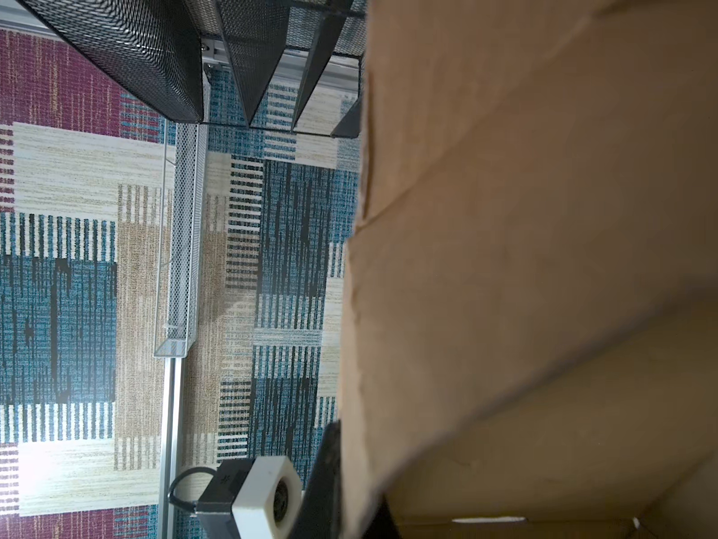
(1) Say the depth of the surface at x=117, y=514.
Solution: ~59.0cm
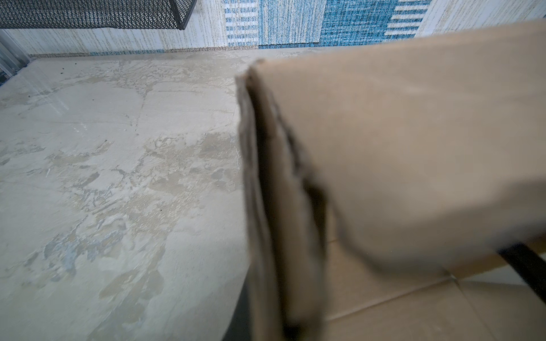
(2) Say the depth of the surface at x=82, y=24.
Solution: ~24.4cm
